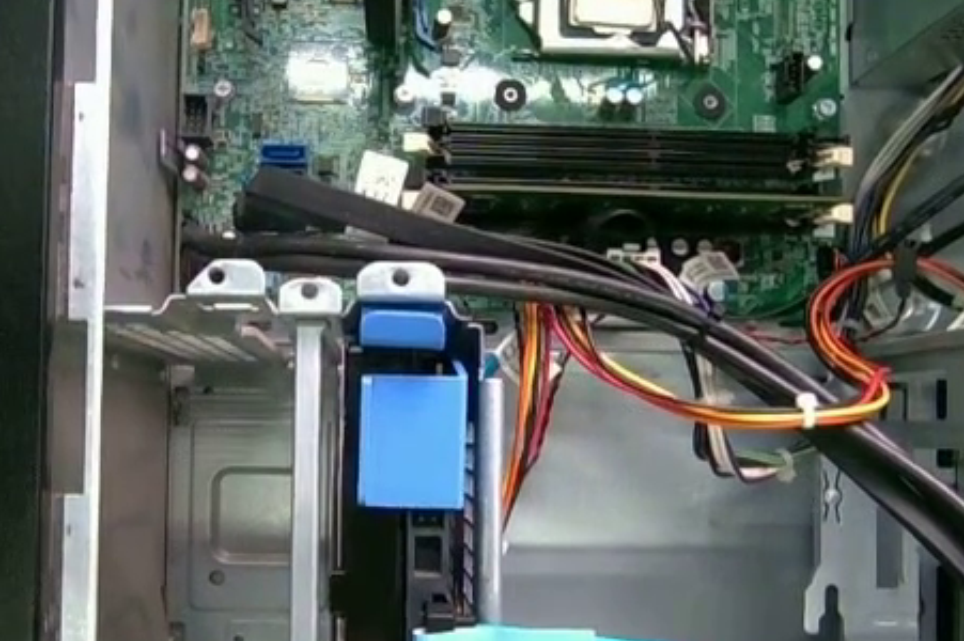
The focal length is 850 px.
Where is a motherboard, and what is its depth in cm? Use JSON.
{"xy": [578, 63], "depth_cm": 31.2}
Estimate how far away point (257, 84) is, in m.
0.31
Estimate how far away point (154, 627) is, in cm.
28.9
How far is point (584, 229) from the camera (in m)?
0.29
